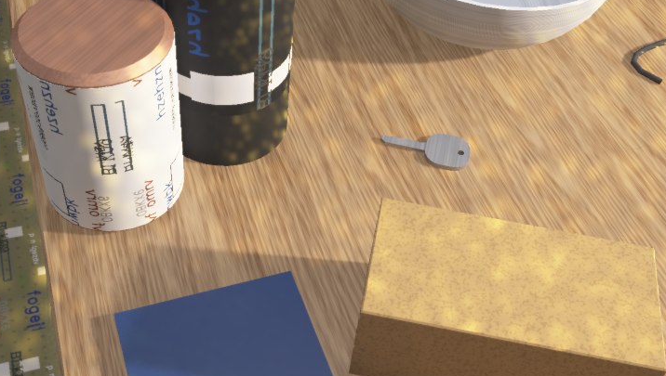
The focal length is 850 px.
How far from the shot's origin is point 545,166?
1.691ft

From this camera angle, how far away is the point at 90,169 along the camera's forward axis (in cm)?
41.3

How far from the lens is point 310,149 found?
1.668 feet

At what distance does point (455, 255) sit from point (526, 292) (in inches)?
1.42

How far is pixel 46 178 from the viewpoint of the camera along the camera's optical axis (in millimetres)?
439

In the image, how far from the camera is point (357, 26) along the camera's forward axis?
0.592 meters

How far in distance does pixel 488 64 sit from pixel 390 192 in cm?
14.2

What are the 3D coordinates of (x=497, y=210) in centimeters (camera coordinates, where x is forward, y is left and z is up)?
(48.8, -9.4, -1.3)

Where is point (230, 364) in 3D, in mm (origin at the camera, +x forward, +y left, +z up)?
(402, 48, -83)

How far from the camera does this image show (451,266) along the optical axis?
390mm

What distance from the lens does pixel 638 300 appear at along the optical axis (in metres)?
0.386

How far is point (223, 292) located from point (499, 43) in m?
0.243

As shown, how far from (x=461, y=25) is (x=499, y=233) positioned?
17.2 cm

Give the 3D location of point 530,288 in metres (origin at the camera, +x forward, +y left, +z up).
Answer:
(0.385, -0.090, -0.046)

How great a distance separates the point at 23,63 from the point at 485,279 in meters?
0.229

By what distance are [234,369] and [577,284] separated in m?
0.164

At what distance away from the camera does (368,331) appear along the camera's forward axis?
38.0cm

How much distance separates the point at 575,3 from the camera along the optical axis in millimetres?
517
